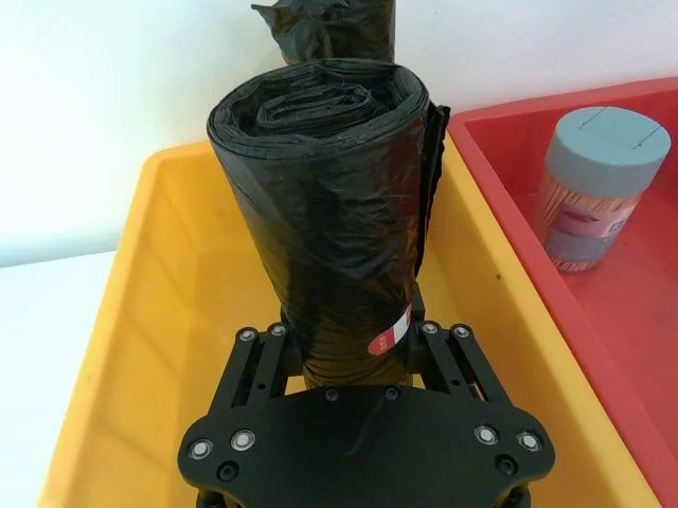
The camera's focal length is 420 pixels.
Along the camera's viewing axis, pixel x=21, y=327 is 0.267 m out.
The range from the camera to pixel x=503, y=262 is 0.173 m.
From pixel x=503, y=262 to pixel x=520, y=71 it is 0.142 m.
Behind pixel x=289, y=428, at a greater camera distance, sits pixel x=33, y=413, by 0.128 m.
The z-distance from the camera to pixel x=201, y=111 is 0.248 m.
